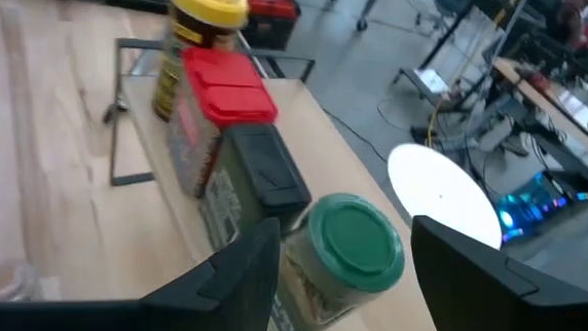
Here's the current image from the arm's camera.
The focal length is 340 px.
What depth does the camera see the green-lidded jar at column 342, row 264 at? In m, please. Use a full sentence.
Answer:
From the viewpoint of this photo, the green-lidded jar at column 342, row 264 is 0.12 m away.
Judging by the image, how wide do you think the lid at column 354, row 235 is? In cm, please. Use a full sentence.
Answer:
The real width of the lid at column 354, row 235 is roughly 4 cm.
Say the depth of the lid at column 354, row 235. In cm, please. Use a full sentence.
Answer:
The distance from the camera to the lid at column 354, row 235 is 14 cm.
